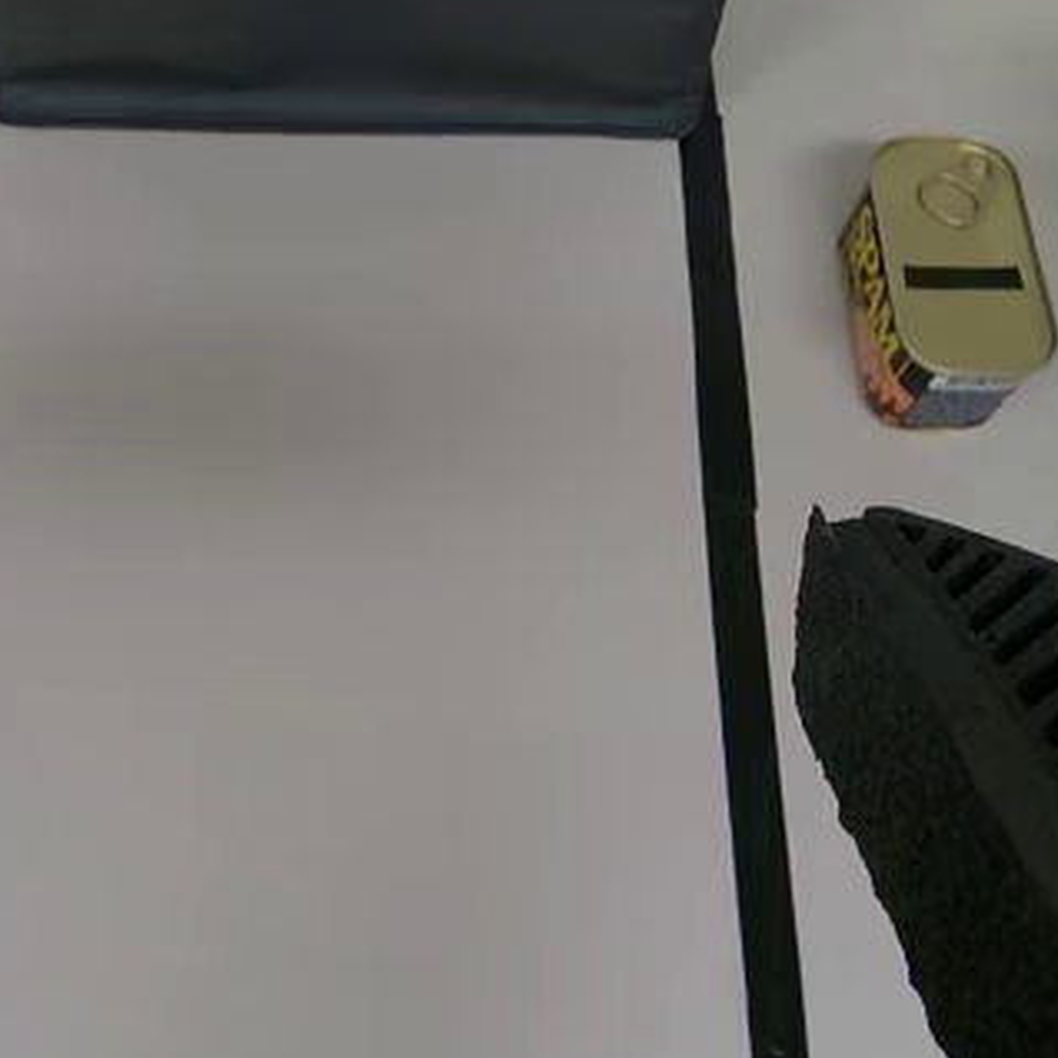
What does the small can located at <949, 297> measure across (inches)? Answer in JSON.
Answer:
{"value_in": 2.6}
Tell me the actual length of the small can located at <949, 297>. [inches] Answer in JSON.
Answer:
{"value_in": 4.2}
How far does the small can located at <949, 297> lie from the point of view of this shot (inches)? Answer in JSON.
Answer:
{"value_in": 18.0}
